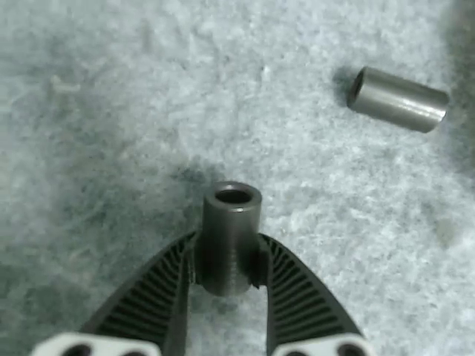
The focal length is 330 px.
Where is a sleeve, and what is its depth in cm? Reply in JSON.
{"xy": [231, 222], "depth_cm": 9.7}
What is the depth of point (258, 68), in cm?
14.5
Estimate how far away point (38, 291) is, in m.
0.12
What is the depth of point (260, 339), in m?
0.12
